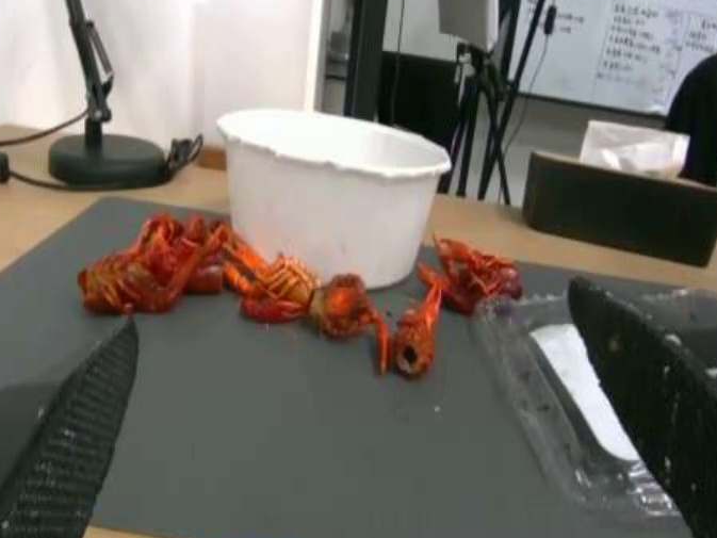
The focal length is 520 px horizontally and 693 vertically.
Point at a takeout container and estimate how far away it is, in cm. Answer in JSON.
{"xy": [329, 191], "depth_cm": 42.3}
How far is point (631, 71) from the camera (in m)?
2.38
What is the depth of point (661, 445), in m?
0.09
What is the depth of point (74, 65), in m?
0.81
